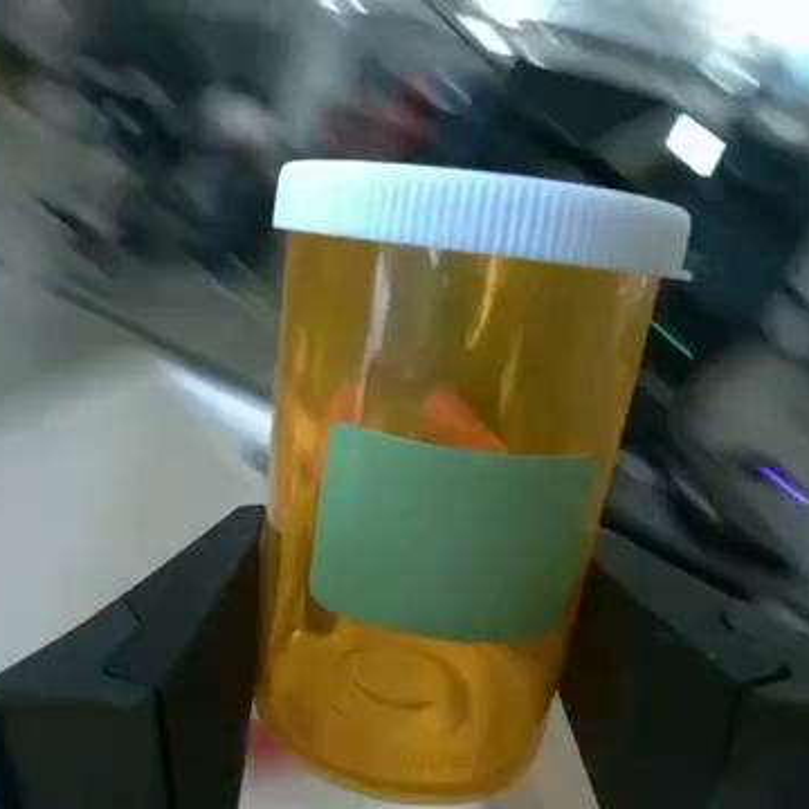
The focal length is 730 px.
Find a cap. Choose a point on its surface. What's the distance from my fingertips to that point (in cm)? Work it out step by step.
Where the fingertips would meet: pixel (401, 540), depth ≈ 11.0 cm
Cap: pixel (396, 203), depth ≈ 6.8 cm
Forward = object depth − fingertip depth = 6.8 − 11.0 = -4.2 cm
Right of the fingertips ≈ -0.4 cm
Down from the fingertips ≈ -3.9 cm
Total distance = √(forward² + right² + down²) = √((-4.2)² + (-0.4)² + (-3.9)²) = 5.7 cm
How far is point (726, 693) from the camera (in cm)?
6.0
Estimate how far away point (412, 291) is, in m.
0.070
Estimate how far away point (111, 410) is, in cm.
49.5
